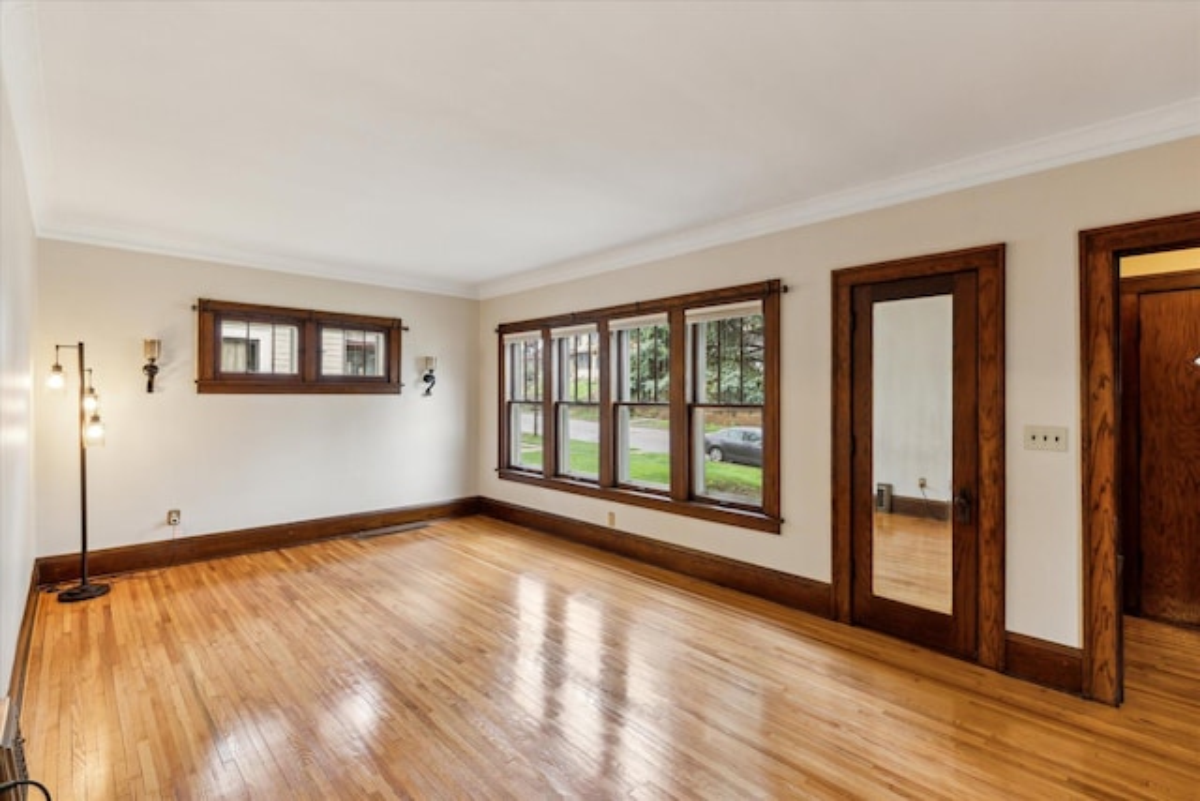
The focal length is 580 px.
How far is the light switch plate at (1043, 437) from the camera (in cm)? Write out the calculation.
Edge pixels: (1023, 437), (1067, 439)
Physical size ≈ 22.9 cm
Apparent size = √((1067 - 1023)² + (439 - 437)²) = 44 px
Depth = focal length · physical size / apparent size = 580 · 22.9 / 44 = 301.9 cm
